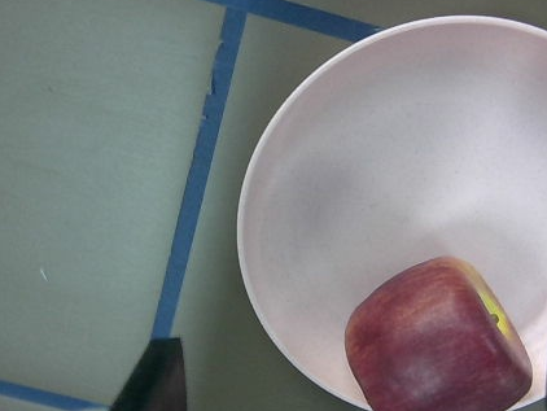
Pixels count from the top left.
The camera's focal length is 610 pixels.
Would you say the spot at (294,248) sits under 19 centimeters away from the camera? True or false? False
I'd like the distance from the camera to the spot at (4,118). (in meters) 0.304 meters or so.
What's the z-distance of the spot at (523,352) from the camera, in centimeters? The depth is 25.0 centimeters.
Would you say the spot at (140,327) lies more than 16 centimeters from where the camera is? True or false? True
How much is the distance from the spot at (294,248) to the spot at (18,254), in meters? Around 0.144 meters, point to point.
